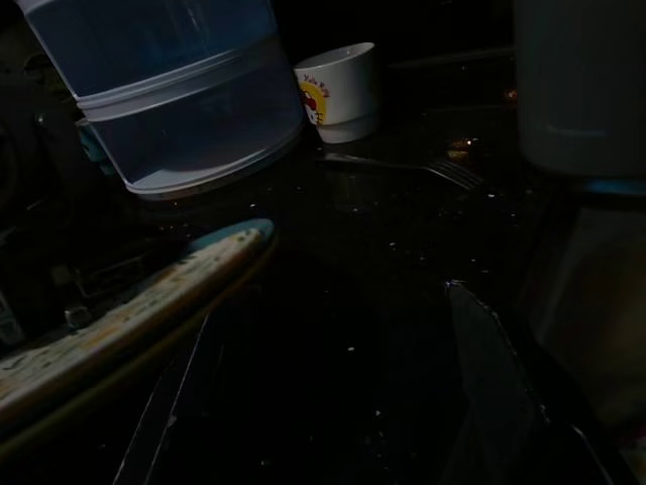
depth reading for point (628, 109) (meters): 0.24
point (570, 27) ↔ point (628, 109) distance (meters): 0.06
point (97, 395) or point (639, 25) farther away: point (639, 25)
